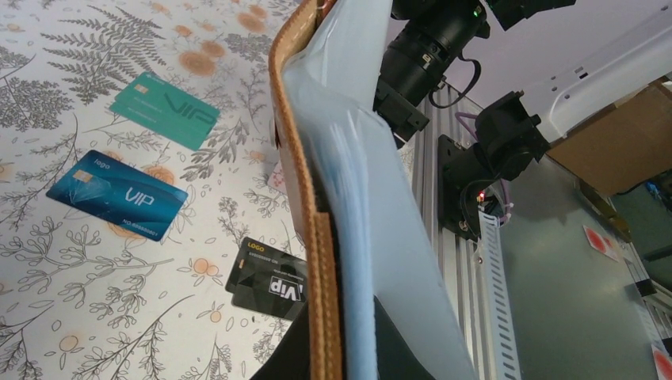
Sideways distance, fingertips to the blue card at (104, 188) in m? Leave out the unit. Count right as positive. -0.191
What movement along the gripper's own three axes takes its tips to the brown cover at (311, 222) in m? Leave out the unit. Positive means right and down and forward. (-0.007, -0.035, -0.010)
From the wrist cam's point of view, where is the teal-green card at (154, 104) relative to the gripper's aim, horizontally and vertically in m? Leave out the unit. Count right and down as positive. (-0.187, -0.004)
How far should the end effector advance along its axis to be level with the teal-green card at (154, 104) in m? Leave out the unit. 0.269
